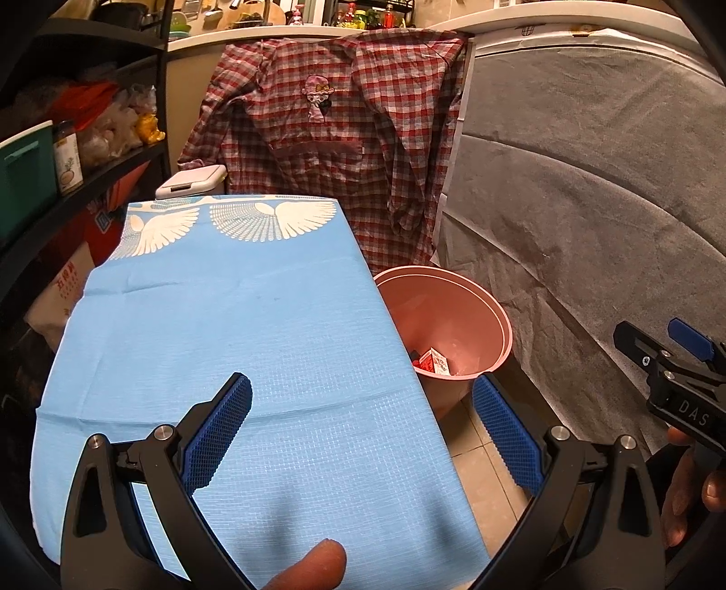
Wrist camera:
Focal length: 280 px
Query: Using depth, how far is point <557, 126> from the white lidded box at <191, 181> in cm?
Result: It comes to 84.5 centimetres.
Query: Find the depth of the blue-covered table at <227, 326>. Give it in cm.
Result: The camera is 28.6 centimetres from the blue-covered table at <227, 326>.
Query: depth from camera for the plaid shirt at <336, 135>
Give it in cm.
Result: Its depth is about 69.3 centimetres.
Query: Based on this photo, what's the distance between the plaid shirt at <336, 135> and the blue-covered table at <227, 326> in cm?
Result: Roughly 63.7 centimetres.
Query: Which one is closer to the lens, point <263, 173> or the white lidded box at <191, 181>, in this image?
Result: Closer: the white lidded box at <191, 181>
